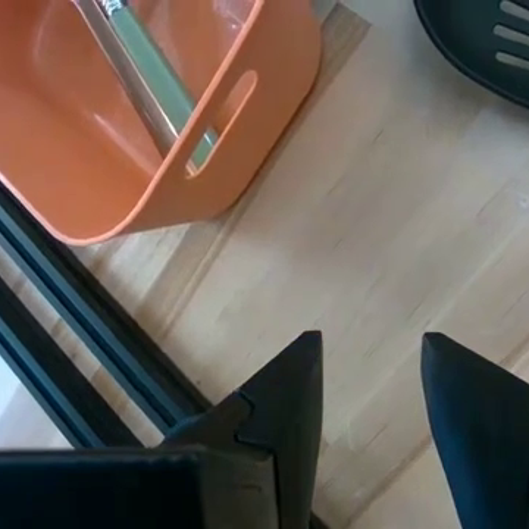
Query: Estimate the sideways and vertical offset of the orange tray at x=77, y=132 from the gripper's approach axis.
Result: 15.3 centimeters left, then 3.7 centimeters up
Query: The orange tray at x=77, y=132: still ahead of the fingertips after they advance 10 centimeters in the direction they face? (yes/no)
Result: yes
